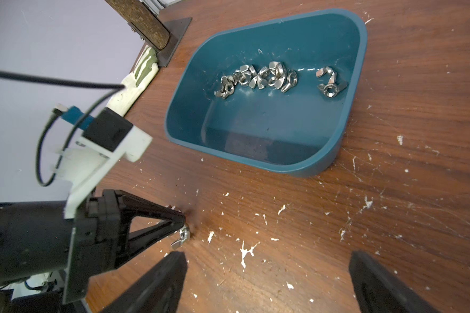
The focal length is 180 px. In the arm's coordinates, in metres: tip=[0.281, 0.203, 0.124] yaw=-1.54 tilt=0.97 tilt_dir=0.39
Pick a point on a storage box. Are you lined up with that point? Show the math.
Storage box: at (300, 167)
Where the gripper would land, going straight down: (309, 255)
Error right in the picture ≈ 0.016 m, ignoring height (the point only appears left of the landing spot because of the viewpoint)
Error up in the picture ≈ 0.062 m
Picture right, in the arm's axes = (cos(yaw), sin(yaw)) = (cos(-1.54), sin(-1.54)) = (0.031, -1.000)
Picture up, in the arm's axes = (-sin(yaw), cos(yaw)) = (1.000, 0.031)
Move = error right * picture right + error up * picture up = 0.016 * (0.031, -1.000) + 0.062 * (1.000, 0.031) = (0.062, -0.014) m
New position = tip + move = (0.281, 0.203) + (0.062, -0.014) = (0.343, 0.189) m
Length of the move = sqrt(0.062^2 + (-0.014)^2) = 0.064 m
Lined up (within 0.02 m)? 0.064 >= 0.02, so no
